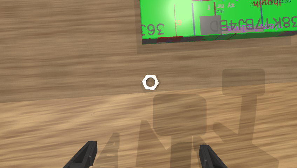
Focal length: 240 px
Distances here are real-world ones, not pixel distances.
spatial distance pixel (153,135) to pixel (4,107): 17 centimeters
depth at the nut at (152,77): 26 centimeters
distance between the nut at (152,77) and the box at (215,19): 9 centimeters
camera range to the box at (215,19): 25 centimeters
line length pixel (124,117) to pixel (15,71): 13 centimeters
